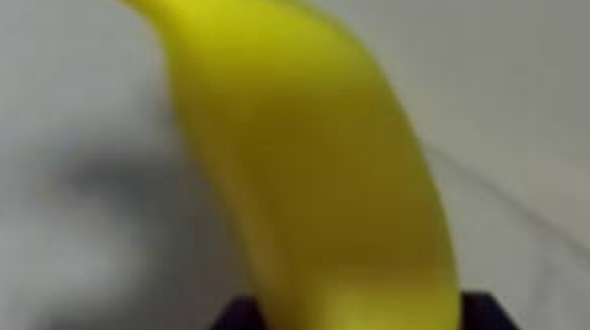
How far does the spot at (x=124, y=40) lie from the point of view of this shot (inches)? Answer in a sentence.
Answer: The distance from the camera to the spot at (x=124, y=40) is 14.7 inches.
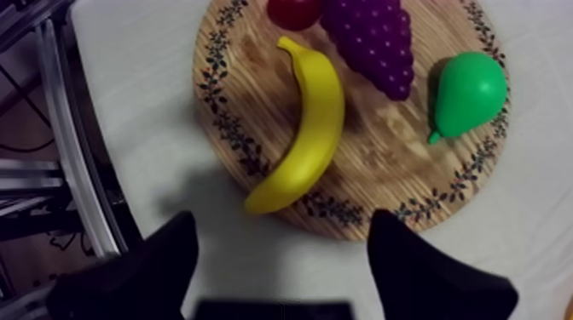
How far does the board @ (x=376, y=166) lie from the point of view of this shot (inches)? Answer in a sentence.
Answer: The distance from the camera to the board @ (x=376, y=166) is 10.7 inches.
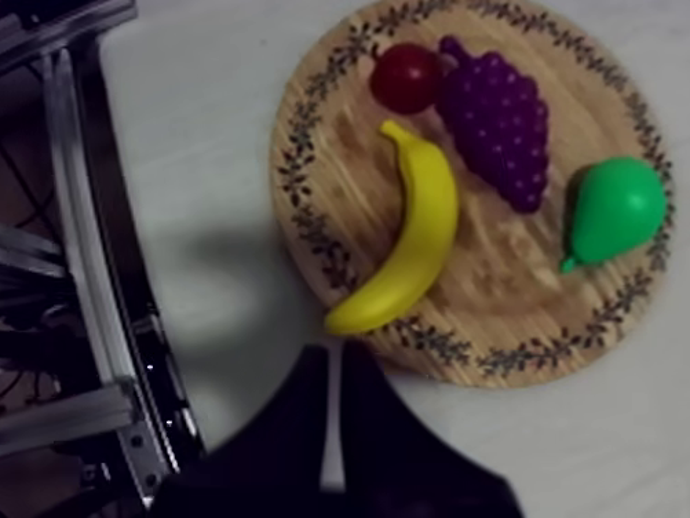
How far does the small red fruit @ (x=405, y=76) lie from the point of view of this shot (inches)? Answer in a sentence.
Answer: The distance from the camera to the small red fruit @ (x=405, y=76) is 13.1 inches.
